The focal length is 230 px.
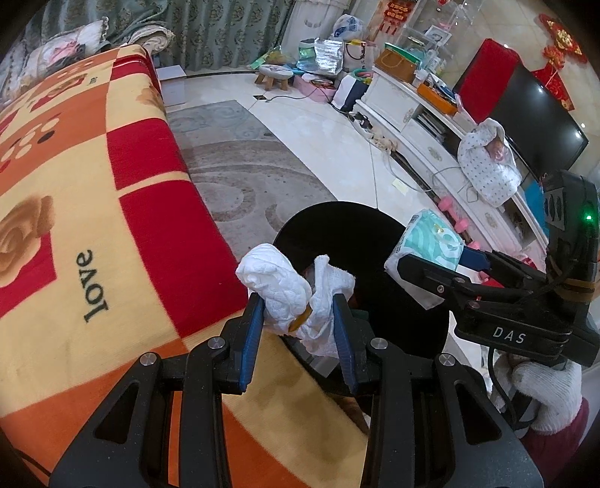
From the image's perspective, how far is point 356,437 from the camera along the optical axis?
12.2cm

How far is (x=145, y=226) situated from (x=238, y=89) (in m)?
1.666

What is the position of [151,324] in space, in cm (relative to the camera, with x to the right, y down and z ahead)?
(-9.4, 5.1, 12.1)

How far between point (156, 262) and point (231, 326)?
9.4 cm

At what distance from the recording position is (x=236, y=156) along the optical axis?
3.096 ft

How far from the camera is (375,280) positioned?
0.978 ft

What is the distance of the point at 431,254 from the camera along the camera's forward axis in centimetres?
16.3

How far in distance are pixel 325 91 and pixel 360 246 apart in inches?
67.31

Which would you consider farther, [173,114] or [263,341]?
[173,114]

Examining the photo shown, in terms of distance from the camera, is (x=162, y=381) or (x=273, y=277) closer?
(x=162, y=381)

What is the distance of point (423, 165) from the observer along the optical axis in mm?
1269

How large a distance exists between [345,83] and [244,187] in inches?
51.06

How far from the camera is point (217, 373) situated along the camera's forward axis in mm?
67

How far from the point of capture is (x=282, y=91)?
1.495 metres

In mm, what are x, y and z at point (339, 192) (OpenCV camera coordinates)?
(193, -239, 1013)

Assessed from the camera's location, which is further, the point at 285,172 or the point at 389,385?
the point at 285,172

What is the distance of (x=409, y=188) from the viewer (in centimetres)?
124.4

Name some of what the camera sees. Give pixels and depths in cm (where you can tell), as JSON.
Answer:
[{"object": "white low cabinet", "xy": [420, 112], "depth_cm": 116.5}, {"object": "crumpled white paper tissue", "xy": [296, 300], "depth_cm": 11.3}, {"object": "dark television", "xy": [536, 116]}, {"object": "round black trash bin", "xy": [360, 240], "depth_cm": 28.1}]
